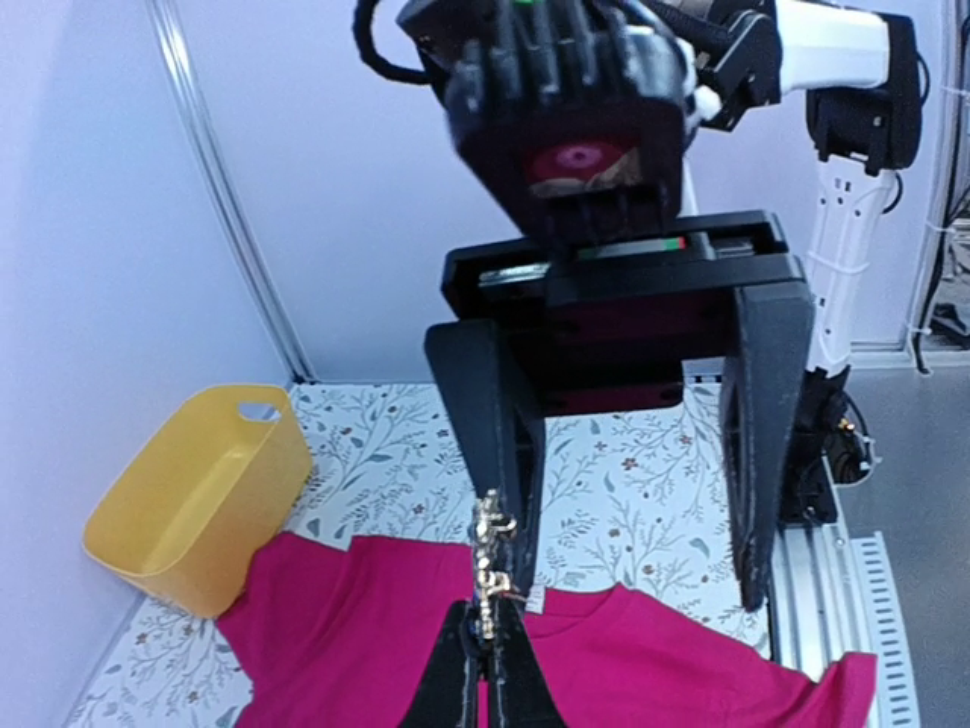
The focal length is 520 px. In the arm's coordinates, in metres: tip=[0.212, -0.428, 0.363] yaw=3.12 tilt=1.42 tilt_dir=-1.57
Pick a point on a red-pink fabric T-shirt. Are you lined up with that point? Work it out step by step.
Red-pink fabric T-shirt: pixel (331, 630)
Spot straight below the gripper: (482, 619)
Offset right in the picture ≈ -0.220 m
Offset up in the picture ≈ 0.176 m, ignoring height (the point only appears below the landing spot because of the viewpoint)
Picture right, in the arm's axes = (cos(yaw), sin(yaw)) = (cos(3.12), sin(3.12)) = (-1.000, 0.022)
Picture up, in the arm's axes = (-sin(yaw), cos(yaw)) = (-0.022, -1.000)
Move = offset right * picture right + offset up * picture up = -0.220 * (-1.000, 0.022) + 0.176 * (-0.022, -1.000) = (0.216, -0.181) m
New position = tip + move = (0.212, -0.428) + (0.216, -0.181) = (0.428, -0.609) m
Length of the move = sqrt(0.216^2 + (-0.181)^2) = 0.282 m
Lined up (within 0.02 m)? 0.282 >= 0.02, so no
